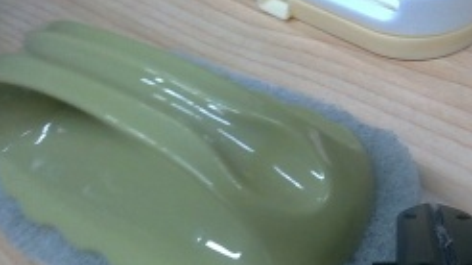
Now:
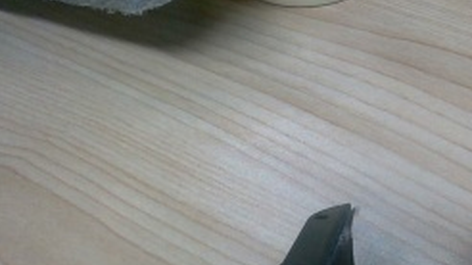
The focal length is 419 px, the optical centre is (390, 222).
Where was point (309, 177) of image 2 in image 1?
out of view
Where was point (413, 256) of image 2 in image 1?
out of view
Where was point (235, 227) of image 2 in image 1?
out of view
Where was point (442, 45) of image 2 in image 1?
out of view
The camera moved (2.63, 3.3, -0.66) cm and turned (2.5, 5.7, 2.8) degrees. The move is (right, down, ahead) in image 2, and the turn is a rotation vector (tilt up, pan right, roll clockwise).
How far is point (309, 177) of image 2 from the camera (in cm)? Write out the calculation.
In image 1: out of view, so can't triangulate
Estimated depth ≈ 12.8 cm
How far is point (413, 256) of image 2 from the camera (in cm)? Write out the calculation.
In image 1: out of view, so can't triangulate
Estimated depth ≈ 11.5 cm
